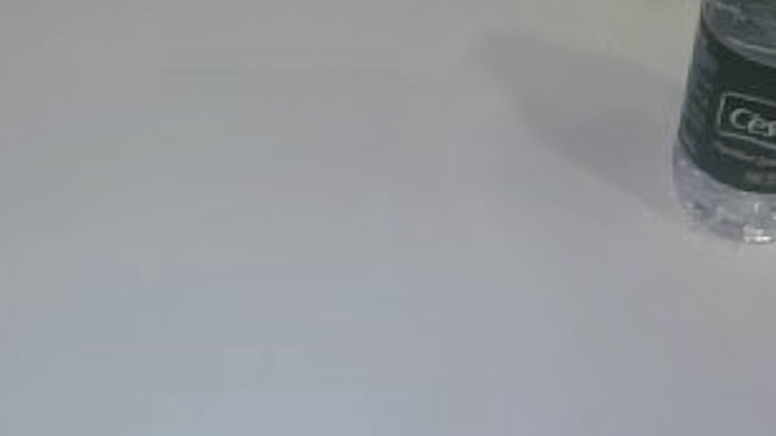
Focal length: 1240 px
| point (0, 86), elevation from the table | 0 mm |
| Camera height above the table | 331 mm |
